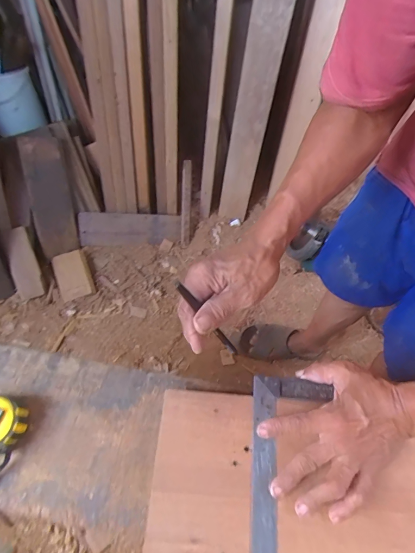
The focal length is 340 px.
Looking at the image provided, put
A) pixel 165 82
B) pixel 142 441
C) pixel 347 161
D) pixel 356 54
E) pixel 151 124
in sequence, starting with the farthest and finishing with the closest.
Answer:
1. pixel 151 124
2. pixel 165 82
3. pixel 142 441
4. pixel 347 161
5. pixel 356 54

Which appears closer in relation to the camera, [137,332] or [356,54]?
[356,54]

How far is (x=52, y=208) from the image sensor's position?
109.6cm

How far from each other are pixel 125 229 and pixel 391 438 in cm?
101.6

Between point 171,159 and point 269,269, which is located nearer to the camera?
point 269,269

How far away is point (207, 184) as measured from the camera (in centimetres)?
127.3

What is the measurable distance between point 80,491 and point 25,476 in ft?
0.23

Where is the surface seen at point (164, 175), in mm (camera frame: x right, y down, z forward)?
(-150, -355, 1198)

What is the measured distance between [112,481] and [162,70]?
39.41 inches

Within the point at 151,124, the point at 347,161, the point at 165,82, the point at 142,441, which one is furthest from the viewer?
the point at 151,124

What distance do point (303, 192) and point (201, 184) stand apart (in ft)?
3.10

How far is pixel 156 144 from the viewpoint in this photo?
3.690 feet

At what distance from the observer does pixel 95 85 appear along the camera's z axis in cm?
97.9

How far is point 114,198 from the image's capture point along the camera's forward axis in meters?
1.25

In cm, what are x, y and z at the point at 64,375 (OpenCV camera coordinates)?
(-19.3, 13.3, 45.8)

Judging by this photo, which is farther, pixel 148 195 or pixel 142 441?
pixel 148 195

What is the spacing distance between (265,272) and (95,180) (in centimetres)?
102.7

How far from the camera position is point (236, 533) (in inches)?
14.08

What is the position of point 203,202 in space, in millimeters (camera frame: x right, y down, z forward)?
(-14, -282, 1304)

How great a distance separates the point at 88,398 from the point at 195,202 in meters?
1.01

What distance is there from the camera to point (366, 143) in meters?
0.38

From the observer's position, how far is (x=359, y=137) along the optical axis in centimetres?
37.1

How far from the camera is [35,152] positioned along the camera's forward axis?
1021 mm
